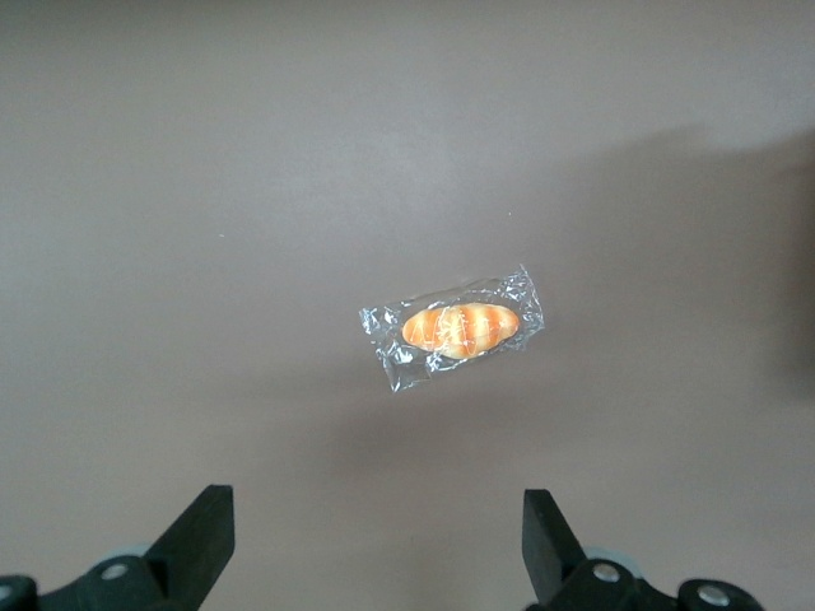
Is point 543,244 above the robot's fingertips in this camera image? yes
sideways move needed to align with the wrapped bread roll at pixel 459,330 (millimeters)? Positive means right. 68
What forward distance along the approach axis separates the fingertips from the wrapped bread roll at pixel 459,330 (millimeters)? 394
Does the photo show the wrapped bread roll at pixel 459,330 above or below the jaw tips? above
